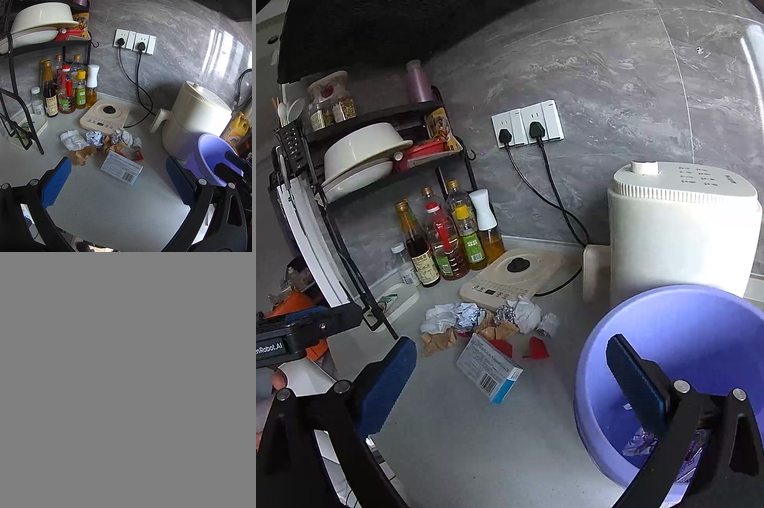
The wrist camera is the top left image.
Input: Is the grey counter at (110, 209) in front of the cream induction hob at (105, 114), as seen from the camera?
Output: Yes.
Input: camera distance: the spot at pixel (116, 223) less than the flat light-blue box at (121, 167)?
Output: Yes.
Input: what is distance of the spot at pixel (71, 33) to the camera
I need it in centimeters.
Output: 28.8
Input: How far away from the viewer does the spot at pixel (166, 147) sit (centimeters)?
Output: 44.1
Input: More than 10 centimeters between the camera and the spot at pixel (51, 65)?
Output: Yes.
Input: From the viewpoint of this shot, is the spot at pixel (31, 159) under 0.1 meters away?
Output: No.
